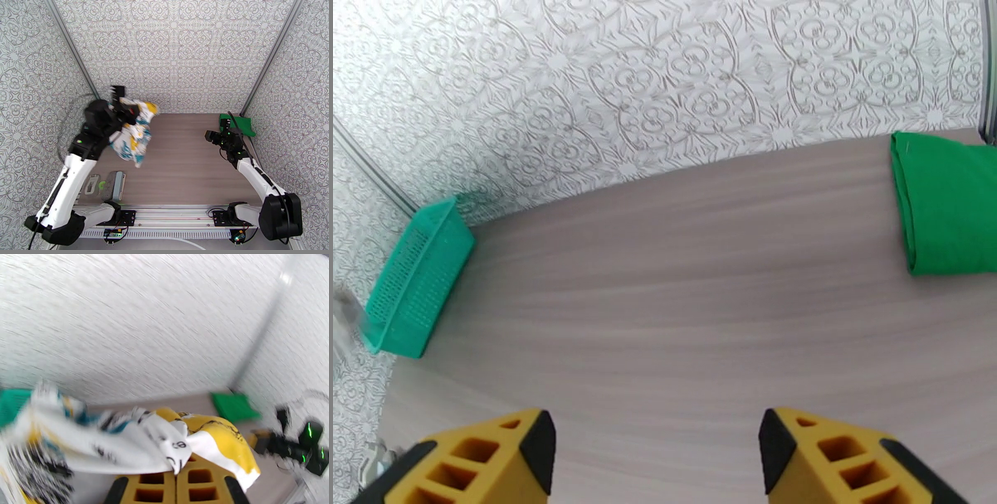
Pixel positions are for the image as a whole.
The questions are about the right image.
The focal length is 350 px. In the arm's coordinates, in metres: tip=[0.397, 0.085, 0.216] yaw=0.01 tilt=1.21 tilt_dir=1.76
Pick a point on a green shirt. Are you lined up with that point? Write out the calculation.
Green shirt: pixel (947, 206)
Spot straight below the gripper: (777, 460)
Offset right in the image ~ 0.215 m
Offset up in the image ~ 0.166 m
Image right, in the arm's axes = (cos(yaw), sin(yaw)) = (cos(0.01), sin(0.01)) = (1.000, 0.010)
Image up, in the arm's axes = (-sin(yaw), cos(yaw)) = (-0.010, 1.000)
Move = offset right * image right + offset up * image up = 0.215 * (1.000, 0.010) + 0.166 * (-0.010, 1.000) = (0.213, 0.168) m
Target = tip + move = (0.397, 0.085) + (0.213, 0.168) = (0.610, 0.253) m
Length of the move = sqrt(0.213**2 + 0.168**2) = 0.271 m
Lined up (within 0.02 m)? 0.271 >= 0.02, so no
